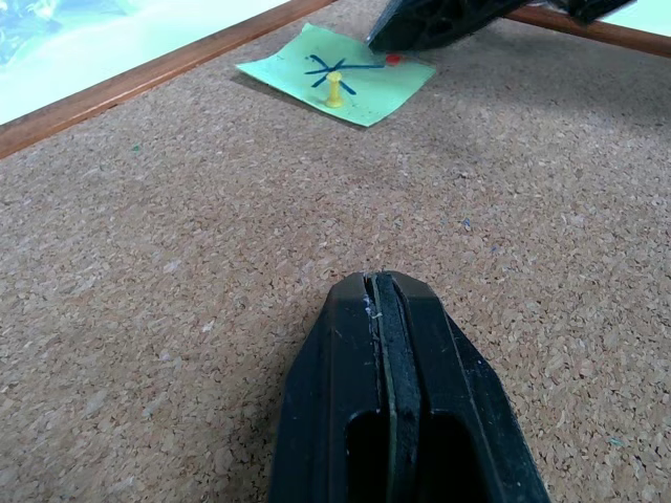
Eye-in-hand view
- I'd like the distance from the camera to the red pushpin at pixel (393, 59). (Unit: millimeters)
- 192 millimeters
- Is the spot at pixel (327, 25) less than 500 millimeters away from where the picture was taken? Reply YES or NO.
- YES
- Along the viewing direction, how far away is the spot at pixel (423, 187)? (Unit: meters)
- 0.135 meters
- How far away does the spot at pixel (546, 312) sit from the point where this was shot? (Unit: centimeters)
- 10.4 centimeters
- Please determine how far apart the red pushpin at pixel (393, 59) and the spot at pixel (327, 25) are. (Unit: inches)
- 2.1 inches
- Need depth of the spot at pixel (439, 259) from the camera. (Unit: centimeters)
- 11.6 centimeters
